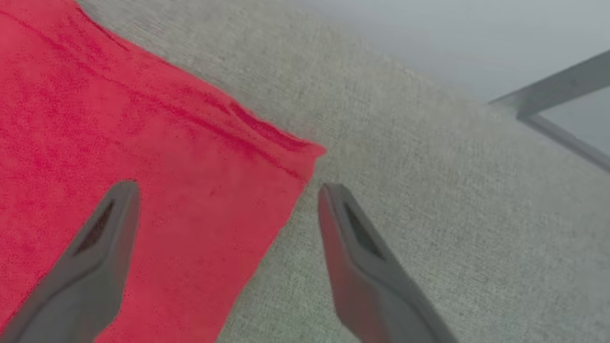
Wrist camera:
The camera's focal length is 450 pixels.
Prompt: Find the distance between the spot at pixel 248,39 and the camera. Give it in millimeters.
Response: 228 millimeters

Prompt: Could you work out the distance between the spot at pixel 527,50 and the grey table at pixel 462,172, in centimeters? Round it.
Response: 20 centimeters

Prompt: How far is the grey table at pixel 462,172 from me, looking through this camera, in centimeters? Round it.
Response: 26 centimeters

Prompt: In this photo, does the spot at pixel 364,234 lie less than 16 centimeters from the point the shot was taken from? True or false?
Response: true

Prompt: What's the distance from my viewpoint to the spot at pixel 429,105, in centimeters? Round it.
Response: 26 centimeters

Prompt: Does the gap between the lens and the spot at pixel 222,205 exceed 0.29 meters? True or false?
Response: false

